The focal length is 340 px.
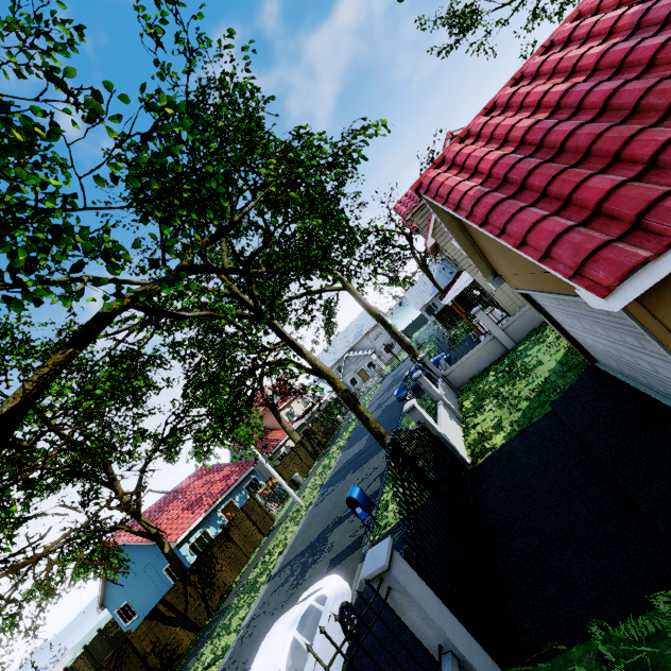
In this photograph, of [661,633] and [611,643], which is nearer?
[661,633]

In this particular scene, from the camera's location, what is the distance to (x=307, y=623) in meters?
8.00

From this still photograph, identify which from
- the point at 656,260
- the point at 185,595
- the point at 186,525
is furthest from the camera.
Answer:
the point at 186,525

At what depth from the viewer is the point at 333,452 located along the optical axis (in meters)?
28.7

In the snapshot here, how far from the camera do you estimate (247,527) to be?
22.1 meters

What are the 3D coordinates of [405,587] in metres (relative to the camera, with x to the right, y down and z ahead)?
(0.86, 3.13, 4.23)

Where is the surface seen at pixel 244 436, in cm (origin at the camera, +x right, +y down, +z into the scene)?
(-323, 362, 1212)

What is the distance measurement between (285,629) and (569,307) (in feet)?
28.6

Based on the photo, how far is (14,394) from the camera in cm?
337

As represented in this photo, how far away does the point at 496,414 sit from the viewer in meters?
11.0

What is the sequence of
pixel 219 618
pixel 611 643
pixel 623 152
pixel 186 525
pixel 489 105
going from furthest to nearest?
1. pixel 186 525
2. pixel 219 618
3. pixel 489 105
4. pixel 611 643
5. pixel 623 152

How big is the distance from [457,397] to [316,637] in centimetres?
1073

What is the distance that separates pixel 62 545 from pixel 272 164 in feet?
71.9

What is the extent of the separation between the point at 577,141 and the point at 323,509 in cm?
1852

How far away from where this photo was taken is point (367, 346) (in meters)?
56.0

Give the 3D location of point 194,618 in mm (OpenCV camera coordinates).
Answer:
(-6854, 13795, 16628)

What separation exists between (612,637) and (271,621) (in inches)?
450

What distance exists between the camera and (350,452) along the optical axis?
2412 cm

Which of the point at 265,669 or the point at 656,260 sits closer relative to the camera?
the point at 656,260

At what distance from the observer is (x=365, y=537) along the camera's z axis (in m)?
11.6

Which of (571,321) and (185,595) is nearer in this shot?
(571,321)

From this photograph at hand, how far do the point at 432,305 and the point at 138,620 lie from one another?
4757 cm

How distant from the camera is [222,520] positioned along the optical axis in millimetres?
26297
